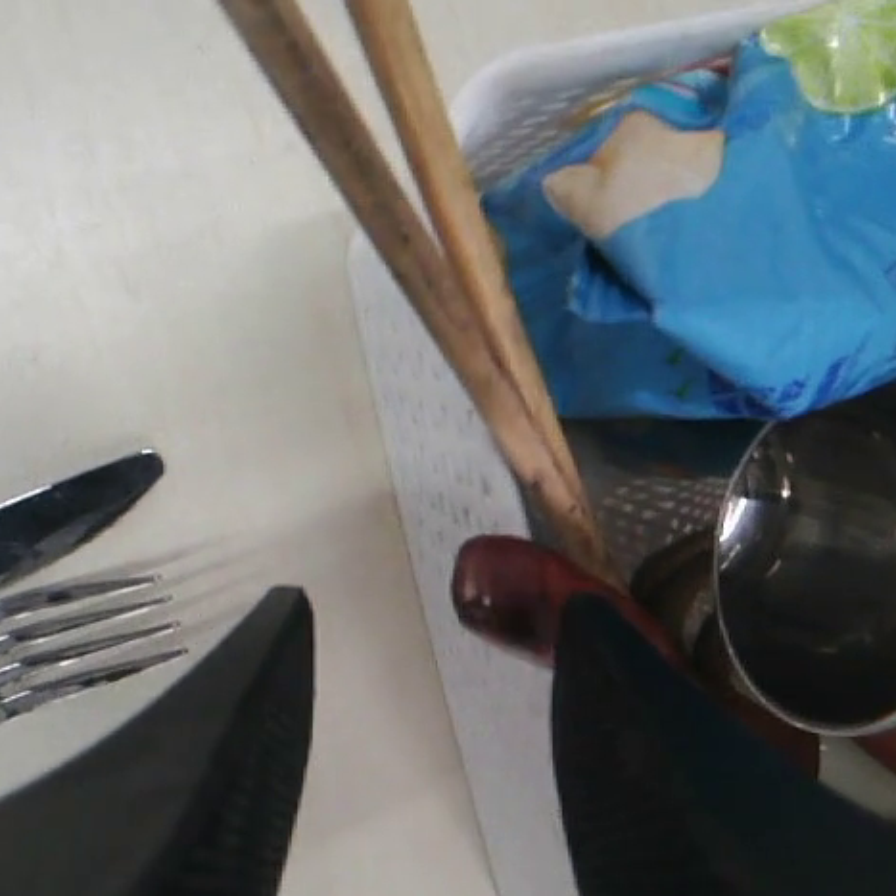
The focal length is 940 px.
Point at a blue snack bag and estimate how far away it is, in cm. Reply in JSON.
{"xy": [778, 229], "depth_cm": 13.2}
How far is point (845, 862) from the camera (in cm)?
6.3
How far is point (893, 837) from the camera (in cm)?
6.7
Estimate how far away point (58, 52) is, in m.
0.203
